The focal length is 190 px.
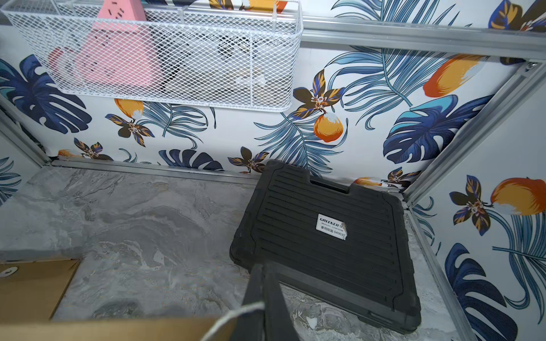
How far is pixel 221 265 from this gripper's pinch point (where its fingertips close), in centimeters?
39.9

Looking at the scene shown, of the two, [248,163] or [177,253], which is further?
[248,163]

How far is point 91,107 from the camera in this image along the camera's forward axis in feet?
1.685

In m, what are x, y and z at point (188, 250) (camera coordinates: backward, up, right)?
(-0.462, -0.188, -0.185)

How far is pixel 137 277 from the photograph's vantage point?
0.417 meters

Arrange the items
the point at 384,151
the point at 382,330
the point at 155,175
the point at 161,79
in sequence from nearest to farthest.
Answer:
1. the point at 161,79
2. the point at 382,330
3. the point at 384,151
4. the point at 155,175

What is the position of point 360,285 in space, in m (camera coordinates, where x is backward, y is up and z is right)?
(-0.368, -0.213, 0.186)

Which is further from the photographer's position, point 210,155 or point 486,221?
point 210,155

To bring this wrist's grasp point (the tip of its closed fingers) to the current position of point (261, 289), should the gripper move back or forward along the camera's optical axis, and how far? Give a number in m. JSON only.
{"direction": "back", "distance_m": 0.020}

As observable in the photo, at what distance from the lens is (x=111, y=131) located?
0.567 meters

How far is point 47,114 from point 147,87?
486mm

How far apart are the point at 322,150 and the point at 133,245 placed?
1.760ft

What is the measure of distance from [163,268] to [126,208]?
205 millimetres

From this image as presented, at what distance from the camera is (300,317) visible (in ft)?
1.283

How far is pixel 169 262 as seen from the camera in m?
0.440

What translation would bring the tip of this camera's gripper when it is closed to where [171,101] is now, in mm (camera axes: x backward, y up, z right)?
(-218, 150, -153)

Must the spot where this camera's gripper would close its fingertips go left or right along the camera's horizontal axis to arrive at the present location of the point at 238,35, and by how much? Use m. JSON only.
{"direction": "left", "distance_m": 0.037}

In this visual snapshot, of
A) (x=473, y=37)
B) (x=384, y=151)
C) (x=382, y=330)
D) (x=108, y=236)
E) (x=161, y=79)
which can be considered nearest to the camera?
(x=161, y=79)

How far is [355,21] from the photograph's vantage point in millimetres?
327

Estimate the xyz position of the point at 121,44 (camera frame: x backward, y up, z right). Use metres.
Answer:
(-0.279, 0.167, -0.209)

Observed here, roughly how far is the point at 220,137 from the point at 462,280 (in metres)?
0.675

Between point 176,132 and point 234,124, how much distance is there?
0.580 feet

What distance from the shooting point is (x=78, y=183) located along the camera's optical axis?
565 mm

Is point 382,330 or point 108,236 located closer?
point 382,330

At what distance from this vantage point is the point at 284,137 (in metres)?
0.530

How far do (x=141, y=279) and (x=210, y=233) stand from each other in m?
0.165

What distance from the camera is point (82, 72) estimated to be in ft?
0.965
